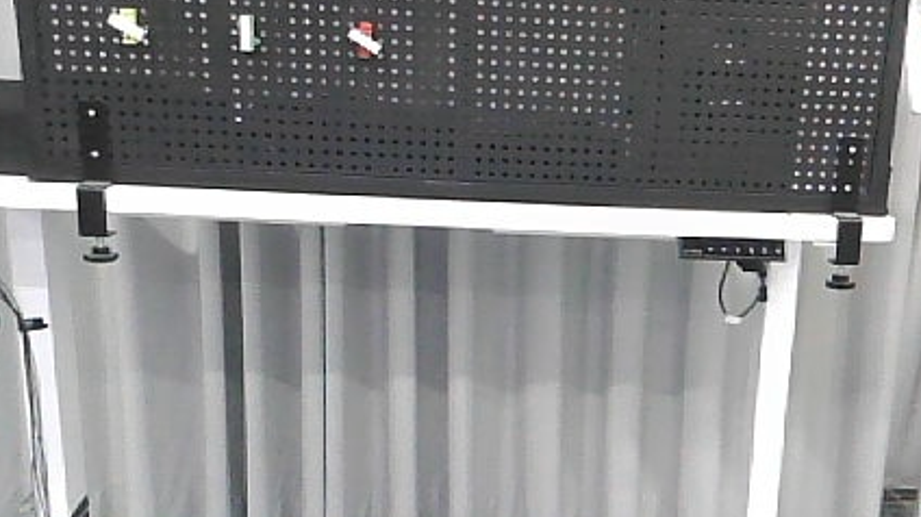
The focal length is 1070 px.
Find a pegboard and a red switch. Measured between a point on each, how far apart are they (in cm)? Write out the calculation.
Pegboard: at (476, 98), depth ≈ 122.9 cm
Red switch: at (363, 46), depth ≈ 119.8 cm
Gap across the image ≈ 13.1 cm
Depth gap = 122.9 - 119.8 = 3.1 cm
Distance = sqrt(gap across the image^2 + depth gap^2) = sqrt(13.1^2 + 3.1^2) = 13.5 cm
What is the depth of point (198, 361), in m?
2.017
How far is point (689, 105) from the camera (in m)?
1.251
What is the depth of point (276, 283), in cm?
196.3
